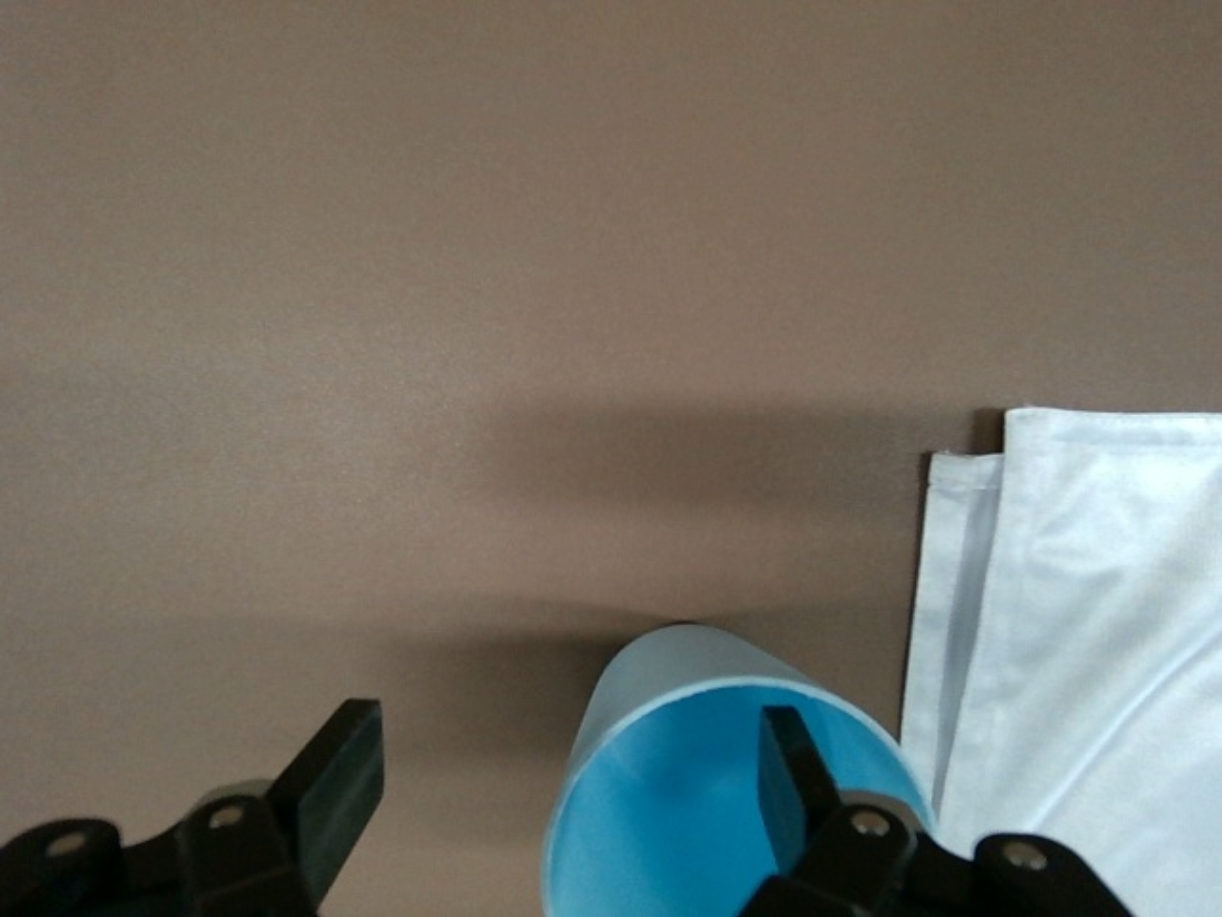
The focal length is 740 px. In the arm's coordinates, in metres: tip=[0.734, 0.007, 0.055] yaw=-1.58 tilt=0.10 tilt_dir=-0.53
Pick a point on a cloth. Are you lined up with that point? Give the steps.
Cloth: pixel (1062, 696)
Spot straight below the gripper: (570, 746)
Gap right in the picture ≈ 0.149 m
Gap up in the picture ≈ -0.011 m (measured parallel to the ground, though from here the point appears above the landing spot)
Picture right, in the arm's axes = (cos(yaw), sin(yaw)) = (cos(-1.58), sin(-1.58)) = (-0.009, -1.000)
Picture up, in the arm's axes = (-sin(yaw), cos(yaw)) = (1.000, -0.009)
Move = gap right × picture right + gap up × picture up = 0.149 × (-0.009, -1.000) + (-0.011) × (1.000, -0.009) = (-0.012, -0.149) m
New position = tip + move = (0.734, 0.007) + (-0.012, -0.149) = (0.722, -0.142) m
Distance to move = √((-0.012)² + (-0.149)²) = 0.149 m
Lined up (within 0.02 m)? 0.149 ≥ 0.02, so no
